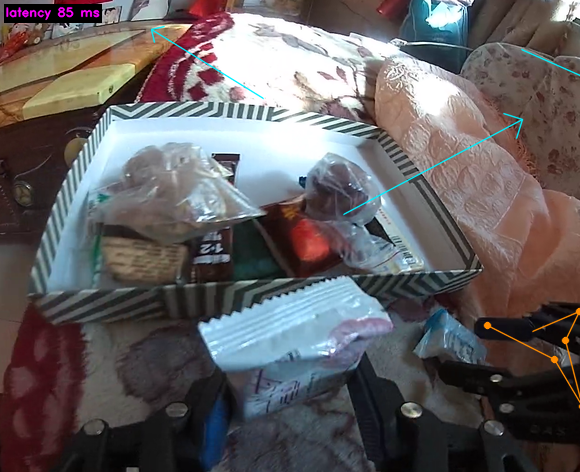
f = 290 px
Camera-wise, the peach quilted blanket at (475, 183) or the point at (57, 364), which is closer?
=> The point at (57, 364).
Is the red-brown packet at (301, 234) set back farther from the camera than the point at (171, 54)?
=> No.
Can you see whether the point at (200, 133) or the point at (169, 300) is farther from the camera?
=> The point at (200, 133).
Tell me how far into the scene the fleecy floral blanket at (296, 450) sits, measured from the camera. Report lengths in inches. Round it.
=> Approximately 5in.
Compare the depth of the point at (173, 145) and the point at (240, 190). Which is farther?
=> The point at (240, 190).
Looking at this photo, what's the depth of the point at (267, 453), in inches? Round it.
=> Approximately 4in.
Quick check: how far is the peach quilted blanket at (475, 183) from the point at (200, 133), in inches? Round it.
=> Approximately 12in.
